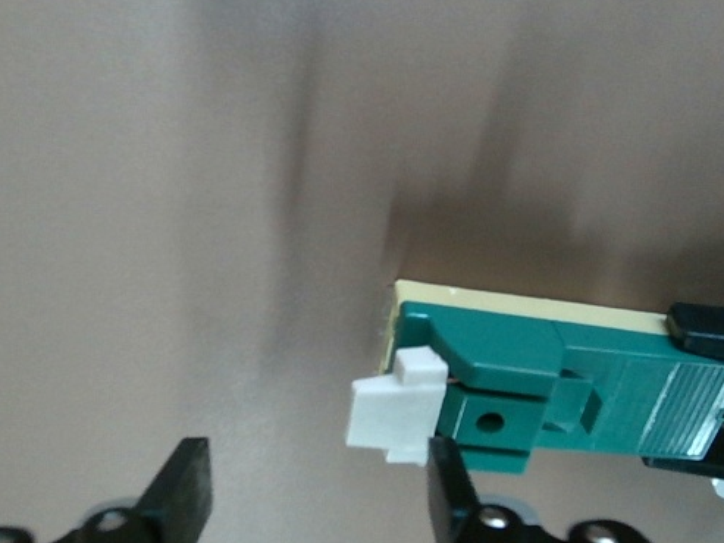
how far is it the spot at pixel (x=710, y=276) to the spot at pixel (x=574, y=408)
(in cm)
7.1 centimeters
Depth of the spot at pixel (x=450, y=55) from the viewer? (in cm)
17.1 centimeters
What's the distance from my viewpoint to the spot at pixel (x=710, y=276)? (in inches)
8.1 inches
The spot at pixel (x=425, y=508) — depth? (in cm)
25.3 centimeters
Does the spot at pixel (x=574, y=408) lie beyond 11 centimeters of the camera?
yes
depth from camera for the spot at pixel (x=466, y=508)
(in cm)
12.0 centimeters
